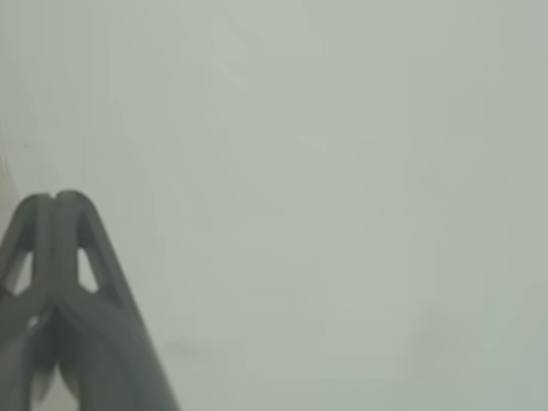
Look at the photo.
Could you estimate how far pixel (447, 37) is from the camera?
55.9 cm, roughly.

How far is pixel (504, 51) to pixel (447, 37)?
About 5.2 cm.

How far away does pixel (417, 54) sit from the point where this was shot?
I'd estimate 56.5 cm.

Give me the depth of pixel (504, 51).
The depth is 57.8 cm.

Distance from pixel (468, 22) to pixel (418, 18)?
Straight line: 4.0 cm.

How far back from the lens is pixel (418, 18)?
It's 54.3 cm away.

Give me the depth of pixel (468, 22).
Roughly 55.4 cm from the viewpoint.

